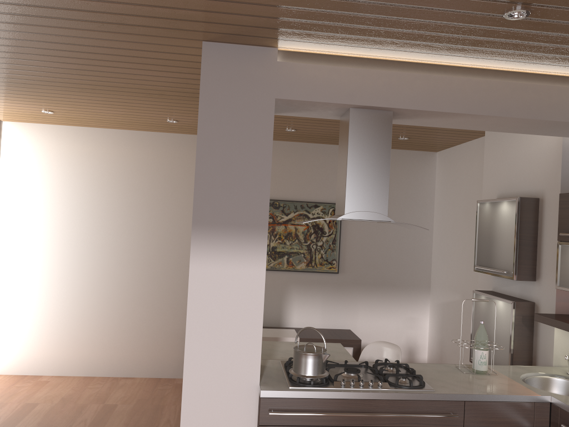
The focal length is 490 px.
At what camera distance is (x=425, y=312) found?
5.74m

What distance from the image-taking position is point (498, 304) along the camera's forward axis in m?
3.73

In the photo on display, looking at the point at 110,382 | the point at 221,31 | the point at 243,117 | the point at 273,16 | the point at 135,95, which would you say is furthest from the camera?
the point at 110,382

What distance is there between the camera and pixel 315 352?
2665 mm

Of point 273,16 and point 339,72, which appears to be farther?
point 339,72

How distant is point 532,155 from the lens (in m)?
3.67

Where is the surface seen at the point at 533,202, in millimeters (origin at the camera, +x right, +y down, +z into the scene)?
(1791, -82, 3550)

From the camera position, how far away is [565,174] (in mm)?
3337

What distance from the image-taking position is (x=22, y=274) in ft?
17.3

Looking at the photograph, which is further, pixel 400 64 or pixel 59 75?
pixel 59 75

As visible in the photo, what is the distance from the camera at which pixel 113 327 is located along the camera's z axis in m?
5.37

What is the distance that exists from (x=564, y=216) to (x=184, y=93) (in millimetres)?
2719

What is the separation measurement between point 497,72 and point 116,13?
6.75 ft

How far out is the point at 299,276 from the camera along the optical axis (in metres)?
5.59

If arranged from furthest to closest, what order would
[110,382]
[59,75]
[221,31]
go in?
1. [110,382]
2. [59,75]
3. [221,31]

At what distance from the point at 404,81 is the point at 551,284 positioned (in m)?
1.81

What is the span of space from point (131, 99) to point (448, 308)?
3.78 metres

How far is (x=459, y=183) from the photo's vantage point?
5.17m

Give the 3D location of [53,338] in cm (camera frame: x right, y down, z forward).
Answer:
(-248, 135, 530)

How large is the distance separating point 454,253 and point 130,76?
365 cm

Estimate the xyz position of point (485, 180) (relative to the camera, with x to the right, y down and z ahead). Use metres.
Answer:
(1.77, -0.29, 4.34)

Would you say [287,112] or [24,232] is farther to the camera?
[24,232]

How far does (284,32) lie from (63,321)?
4275 millimetres
